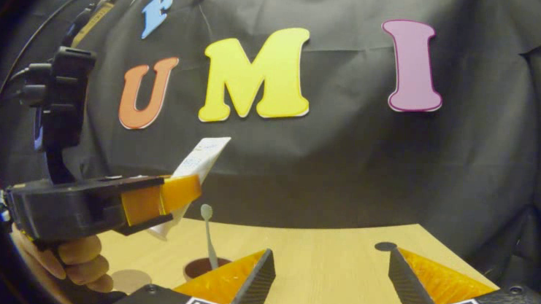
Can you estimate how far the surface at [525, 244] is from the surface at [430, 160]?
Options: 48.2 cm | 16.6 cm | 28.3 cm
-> 48.2 cm
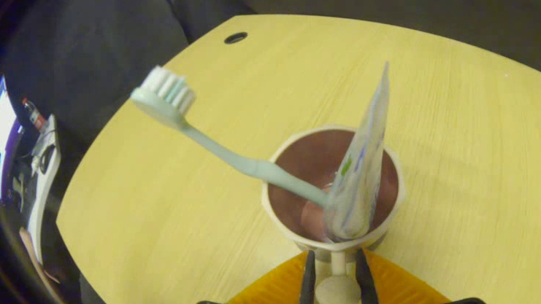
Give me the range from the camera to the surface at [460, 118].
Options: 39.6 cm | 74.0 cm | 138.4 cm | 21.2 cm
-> 21.2 cm
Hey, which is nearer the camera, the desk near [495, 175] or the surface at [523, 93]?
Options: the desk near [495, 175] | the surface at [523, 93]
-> the desk near [495, 175]
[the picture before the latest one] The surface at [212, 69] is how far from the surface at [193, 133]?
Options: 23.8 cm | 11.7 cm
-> 23.8 cm
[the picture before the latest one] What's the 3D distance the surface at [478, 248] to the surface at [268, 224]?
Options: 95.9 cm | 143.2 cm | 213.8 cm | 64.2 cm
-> 64.2 cm
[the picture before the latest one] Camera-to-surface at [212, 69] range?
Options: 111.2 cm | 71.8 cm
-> 71.8 cm
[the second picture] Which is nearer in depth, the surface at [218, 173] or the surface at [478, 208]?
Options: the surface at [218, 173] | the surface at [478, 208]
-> the surface at [478, 208]
